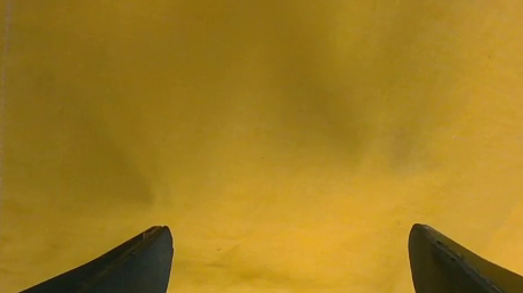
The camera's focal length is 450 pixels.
1. What's the horizontal offset of the yellow cloth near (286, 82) from the tool tip in this view? A rough figure will do. Tell me briefly.
Maybe 1 millimeter left.
